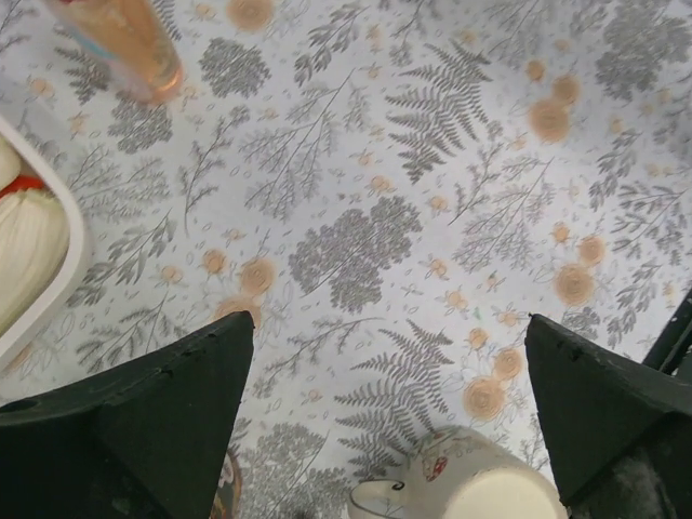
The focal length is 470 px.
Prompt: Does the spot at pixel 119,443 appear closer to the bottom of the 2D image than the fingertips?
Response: Yes.

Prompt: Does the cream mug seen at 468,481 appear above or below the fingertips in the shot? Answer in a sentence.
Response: The cream mug seen at 468,481 appears below the fingertips in the shot.

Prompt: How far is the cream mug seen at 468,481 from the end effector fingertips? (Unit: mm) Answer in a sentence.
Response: The fingertips are 222 millimeters from the cream mug seen at 468,481.

